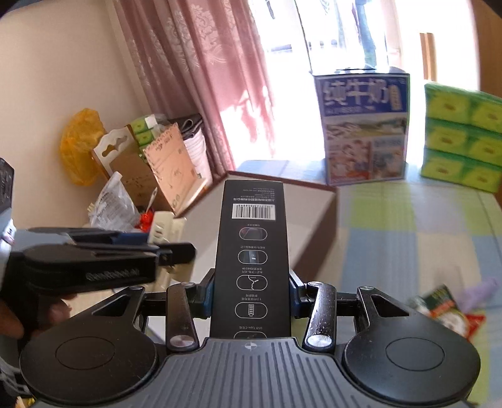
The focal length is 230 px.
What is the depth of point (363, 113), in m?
0.442
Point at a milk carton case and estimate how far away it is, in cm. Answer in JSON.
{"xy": [363, 105], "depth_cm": 43.1}
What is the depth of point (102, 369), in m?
0.038
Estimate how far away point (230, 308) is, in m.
0.094
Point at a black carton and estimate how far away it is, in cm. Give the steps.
Position in the image: (251, 275)
Edges: (216, 259), (288, 259)
Size in pixels = 288 − 216 = 72 px
True size ≈ 3.3 cm
Depth = focal length × true size / size in pixels = 230 × 3.3 / 72 = 10.5 cm
